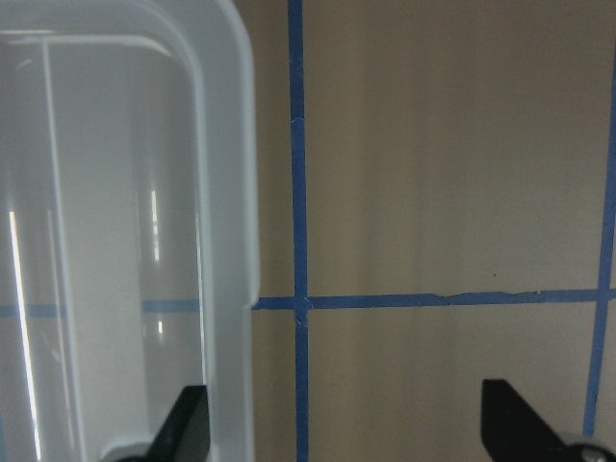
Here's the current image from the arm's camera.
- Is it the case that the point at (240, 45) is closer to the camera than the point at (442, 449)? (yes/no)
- yes
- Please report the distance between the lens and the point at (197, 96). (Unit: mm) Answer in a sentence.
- Relative to the camera, the point at (197, 96) sits at a depth of 313 mm.
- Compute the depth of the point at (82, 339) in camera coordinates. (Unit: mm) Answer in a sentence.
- From the look of it, the point at (82, 339) is 339 mm from the camera.
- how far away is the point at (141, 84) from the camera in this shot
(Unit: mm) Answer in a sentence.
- From where the picture was taken, the point at (141, 84) is about 310 mm away.
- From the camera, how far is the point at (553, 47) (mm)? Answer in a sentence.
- In this image, the depth of the point at (553, 47) is roughly 319 mm.
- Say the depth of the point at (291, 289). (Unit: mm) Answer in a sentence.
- Relative to the camera, the point at (291, 289) sits at a depth of 341 mm.
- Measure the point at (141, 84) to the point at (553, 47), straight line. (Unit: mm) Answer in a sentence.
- Going straight from the point at (141, 84) to the point at (553, 47) covers 293 mm.
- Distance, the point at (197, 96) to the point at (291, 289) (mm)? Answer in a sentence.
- A straight line from the point at (197, 96) to the point at (291, 289) would be 155 mm long.
